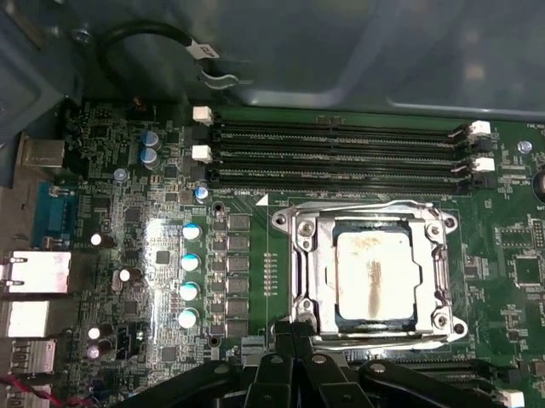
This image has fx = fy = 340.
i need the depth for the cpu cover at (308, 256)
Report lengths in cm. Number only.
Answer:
17.0
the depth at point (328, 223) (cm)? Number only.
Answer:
17.2
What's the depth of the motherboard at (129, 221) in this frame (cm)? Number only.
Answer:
16.9
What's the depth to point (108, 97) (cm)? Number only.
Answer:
17.6
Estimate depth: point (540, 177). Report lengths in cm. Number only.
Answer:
19.2
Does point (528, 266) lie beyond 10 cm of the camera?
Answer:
Yes
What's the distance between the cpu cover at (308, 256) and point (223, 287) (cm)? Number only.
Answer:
4.5
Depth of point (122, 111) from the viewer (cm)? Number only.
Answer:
17.8
